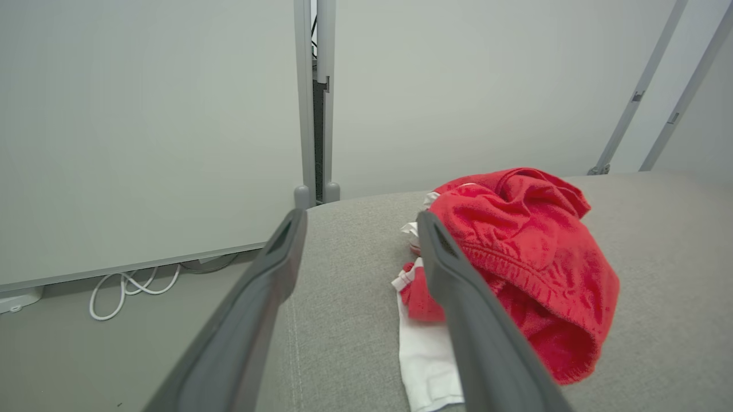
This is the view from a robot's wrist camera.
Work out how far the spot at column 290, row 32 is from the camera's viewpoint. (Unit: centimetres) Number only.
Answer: 51.6
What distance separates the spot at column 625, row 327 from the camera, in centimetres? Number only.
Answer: 25.2
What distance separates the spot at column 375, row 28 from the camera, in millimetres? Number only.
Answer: 552
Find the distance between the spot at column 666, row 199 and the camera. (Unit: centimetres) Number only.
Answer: 50.2
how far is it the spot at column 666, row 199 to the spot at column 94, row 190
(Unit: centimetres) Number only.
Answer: 112.0
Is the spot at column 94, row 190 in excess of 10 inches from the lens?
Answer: yes
